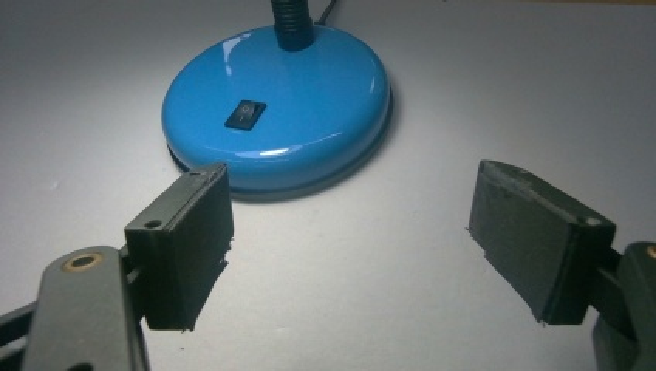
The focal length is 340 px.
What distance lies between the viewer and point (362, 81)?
0.193 m

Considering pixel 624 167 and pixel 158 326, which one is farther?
pixel 624 167

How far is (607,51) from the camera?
229 millimetres

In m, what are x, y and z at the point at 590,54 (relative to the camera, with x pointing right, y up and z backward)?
(0.180, 0.089, -0.229)

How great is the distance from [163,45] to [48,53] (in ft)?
0.349

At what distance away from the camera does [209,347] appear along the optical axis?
13.6 cm

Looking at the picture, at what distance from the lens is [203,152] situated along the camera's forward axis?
17.4 centimetres

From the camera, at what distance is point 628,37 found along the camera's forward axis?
0.236 metres

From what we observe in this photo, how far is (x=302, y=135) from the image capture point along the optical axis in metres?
0.173

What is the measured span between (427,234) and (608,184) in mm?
96

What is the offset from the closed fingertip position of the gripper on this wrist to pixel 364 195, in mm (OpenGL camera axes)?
(10, 1, -63)

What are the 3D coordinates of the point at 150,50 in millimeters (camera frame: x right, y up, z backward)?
(-150, 115, -284)

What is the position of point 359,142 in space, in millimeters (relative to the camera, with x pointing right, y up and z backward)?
(17, 22, -178)

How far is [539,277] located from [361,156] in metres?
0.119

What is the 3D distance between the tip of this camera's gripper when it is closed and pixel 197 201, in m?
0.052

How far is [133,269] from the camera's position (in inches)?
2.66

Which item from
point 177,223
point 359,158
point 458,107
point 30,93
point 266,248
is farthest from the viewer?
point 30,93

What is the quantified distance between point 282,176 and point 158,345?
9.1 centimetres

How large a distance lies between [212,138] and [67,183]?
100 millimetres

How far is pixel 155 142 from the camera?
0.214 metres

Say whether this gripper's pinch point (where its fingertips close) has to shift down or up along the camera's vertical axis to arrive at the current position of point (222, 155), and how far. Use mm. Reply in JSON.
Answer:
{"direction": "up", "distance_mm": 22}

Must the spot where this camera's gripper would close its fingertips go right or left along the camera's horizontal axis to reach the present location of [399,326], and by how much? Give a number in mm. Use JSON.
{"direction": "right", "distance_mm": 20}

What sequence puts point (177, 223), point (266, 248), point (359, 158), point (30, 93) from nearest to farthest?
point (177, 223) < point (266, 248) < point (359, 158) < point (30, 93)

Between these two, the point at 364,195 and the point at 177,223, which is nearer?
the point at 177,223

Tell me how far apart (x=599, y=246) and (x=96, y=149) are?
0.253 metres

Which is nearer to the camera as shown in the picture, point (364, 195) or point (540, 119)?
point (364, 195)

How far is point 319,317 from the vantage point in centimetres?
14.0
